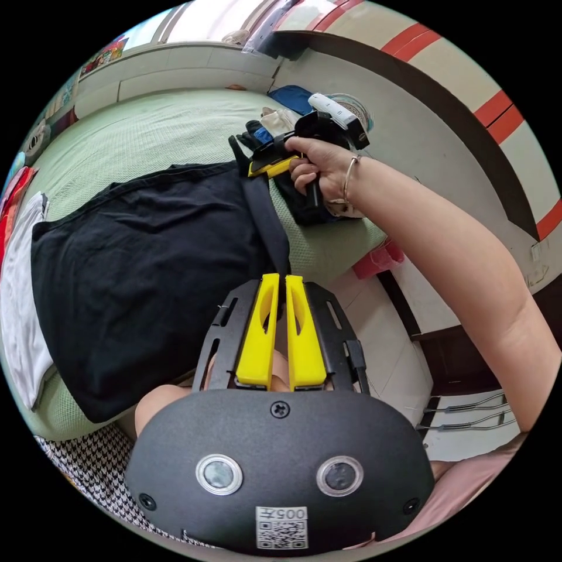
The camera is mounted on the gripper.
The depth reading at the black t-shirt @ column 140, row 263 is 7in.
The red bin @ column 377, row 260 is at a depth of 33in.
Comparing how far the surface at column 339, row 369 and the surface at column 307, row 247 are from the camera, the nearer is the surface at column 339, row 369.
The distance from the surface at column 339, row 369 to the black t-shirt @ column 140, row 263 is 11in.
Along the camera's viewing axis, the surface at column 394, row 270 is 40in out.
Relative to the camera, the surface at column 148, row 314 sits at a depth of 7in.
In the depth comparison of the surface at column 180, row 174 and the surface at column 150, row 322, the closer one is the surface at column 150, row 322.
